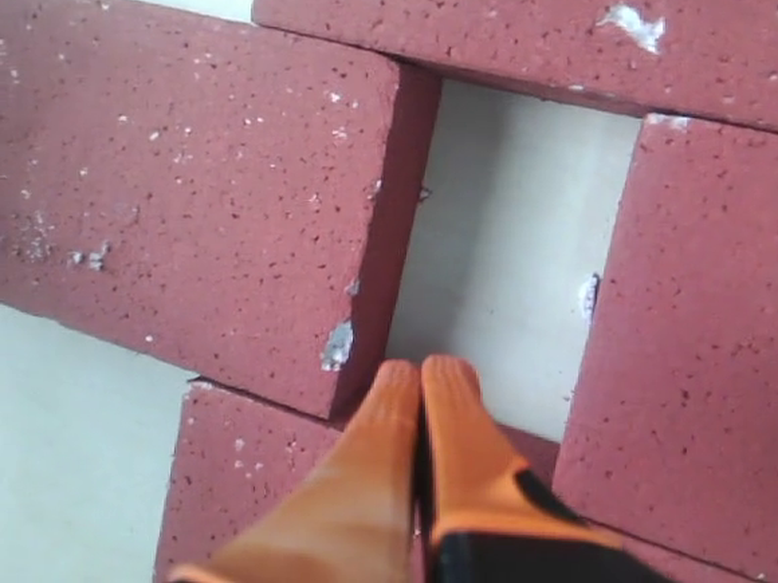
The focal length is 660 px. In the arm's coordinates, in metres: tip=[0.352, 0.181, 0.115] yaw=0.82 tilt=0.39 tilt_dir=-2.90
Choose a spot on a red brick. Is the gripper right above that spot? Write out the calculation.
Red brick: pixel (758, 46)
Spot straight below the gripper: (535, 272)
Gap right in the image ~ 0.061 m
Gap up in the image ~ 0.074 m
Image right, in the arm's axes = (cos(yaw), sin(yaw)) = (cos(0.82), sin(0.82)) = (0.682, 0.731)
Image up, in the arm's axes = (-sin(yaw), cos(yaw)) = (-0.731, 0.682)
Move = gap right * image right + gap up * image up = 0.061 * (0.682, 0.731) + 0.074 * (-0.731, 0.682) = (-0.012, 0.095) m
Goal = tip + move = (0.352, 0.181) + (-0.012, 0.095) = (0.340, 0.276) m
Distance to move = sqrt((-0.012)**2 + 0.095**2) = 0.096 m
Lined up (within 0.02 m)? 0.096 >= 0.02, so no
